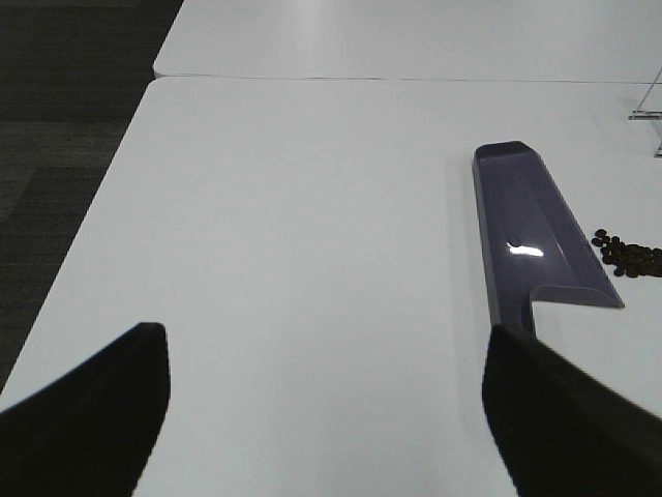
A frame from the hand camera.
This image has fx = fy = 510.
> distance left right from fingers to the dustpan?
187 mm right
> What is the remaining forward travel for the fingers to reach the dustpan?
322 mm
